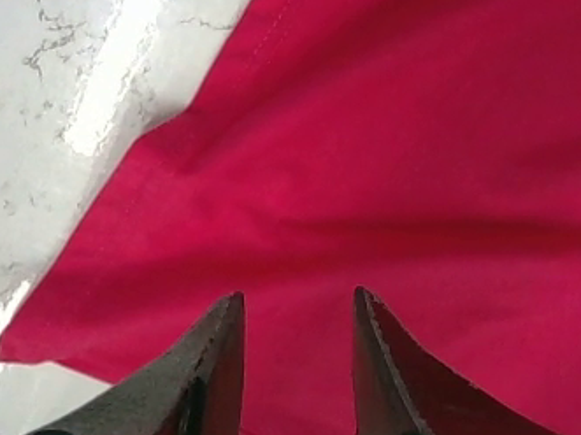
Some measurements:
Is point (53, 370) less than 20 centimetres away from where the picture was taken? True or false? false
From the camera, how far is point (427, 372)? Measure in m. 0.099 metres
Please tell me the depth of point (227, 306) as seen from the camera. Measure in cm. 13.6 centimetres
